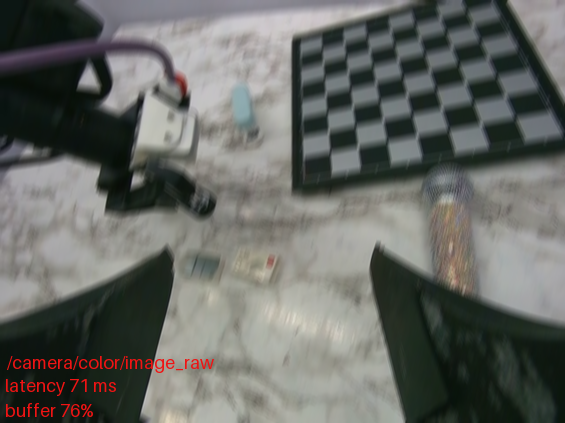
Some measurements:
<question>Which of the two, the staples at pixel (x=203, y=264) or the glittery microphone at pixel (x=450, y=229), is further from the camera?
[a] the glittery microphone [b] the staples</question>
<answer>b</answer>
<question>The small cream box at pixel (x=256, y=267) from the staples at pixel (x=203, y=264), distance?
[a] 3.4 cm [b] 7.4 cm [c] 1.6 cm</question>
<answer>b</answer>
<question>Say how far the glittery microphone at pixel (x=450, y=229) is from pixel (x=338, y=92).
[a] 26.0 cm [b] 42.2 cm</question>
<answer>a</answer>
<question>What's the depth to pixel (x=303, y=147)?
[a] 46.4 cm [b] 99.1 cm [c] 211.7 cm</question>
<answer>a</answer>
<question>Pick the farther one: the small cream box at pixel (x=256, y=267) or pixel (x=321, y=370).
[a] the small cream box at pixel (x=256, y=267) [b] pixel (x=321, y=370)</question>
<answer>a</answer>
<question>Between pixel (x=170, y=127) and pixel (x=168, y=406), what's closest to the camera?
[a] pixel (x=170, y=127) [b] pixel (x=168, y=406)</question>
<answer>a</answer>
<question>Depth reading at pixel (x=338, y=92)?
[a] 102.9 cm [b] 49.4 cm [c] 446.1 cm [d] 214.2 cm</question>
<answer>b</answer>
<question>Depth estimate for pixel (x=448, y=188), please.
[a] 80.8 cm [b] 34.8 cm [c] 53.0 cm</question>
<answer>b</answer>
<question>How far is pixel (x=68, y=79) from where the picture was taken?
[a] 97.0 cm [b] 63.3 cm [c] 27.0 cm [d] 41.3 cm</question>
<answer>c</answer>
